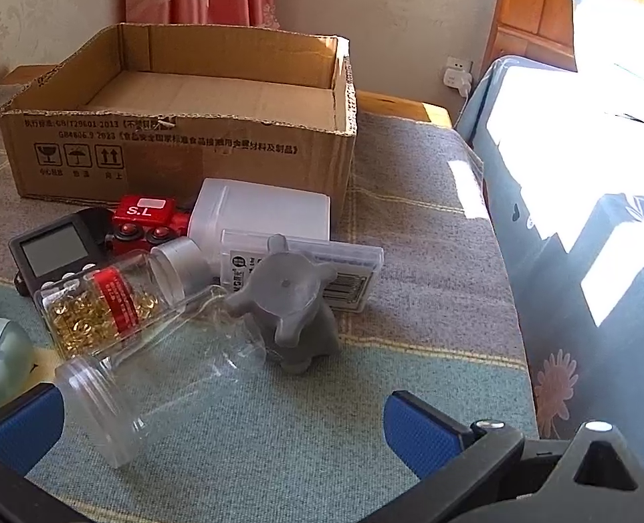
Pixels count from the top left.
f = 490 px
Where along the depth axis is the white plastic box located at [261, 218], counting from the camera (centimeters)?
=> The white plastic box located at [261, 218] sits about 29.7 cm away.
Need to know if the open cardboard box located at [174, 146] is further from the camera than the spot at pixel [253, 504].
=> Yes.
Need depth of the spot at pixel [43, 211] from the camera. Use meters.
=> Roughly 0.334 m.
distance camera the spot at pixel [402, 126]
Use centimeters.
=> 51.7 cm.
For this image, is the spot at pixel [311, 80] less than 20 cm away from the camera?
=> No.
